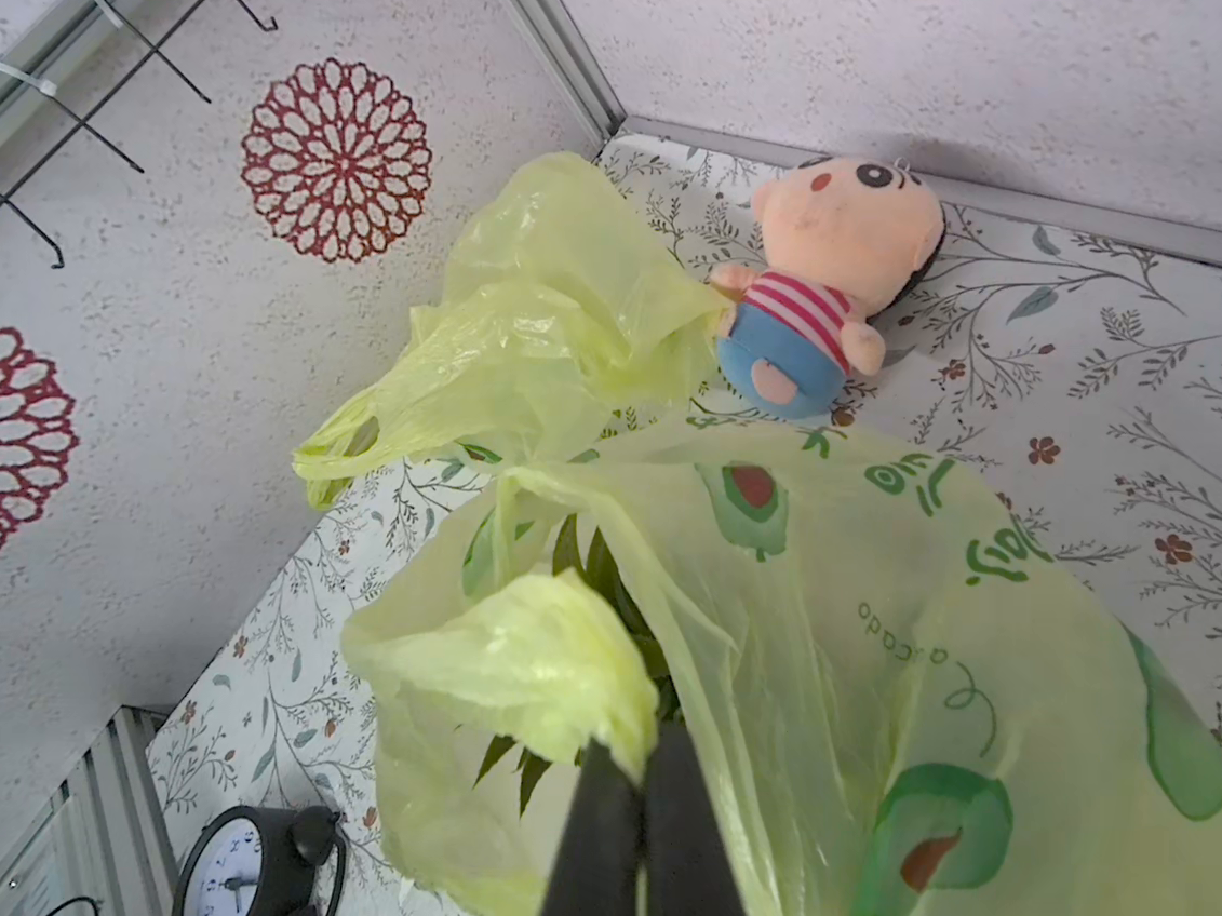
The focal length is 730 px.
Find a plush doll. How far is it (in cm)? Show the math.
Position in the image: (848, 217)
Edges: (755, 403), (872, 162)
Span in pixels = sqrt((872 - 755)**2 + (403 - 162)**2) = 268 px
True span ~ 15.8 cm
Distance = focal length * true span / span in pixels = 730 * 15.8 / 268 = 43.0 cm
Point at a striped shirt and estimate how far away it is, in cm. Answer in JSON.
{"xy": [813, 307], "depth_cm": 44.8}
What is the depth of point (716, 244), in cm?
62.3
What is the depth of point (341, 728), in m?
0.552
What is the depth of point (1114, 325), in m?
0.428
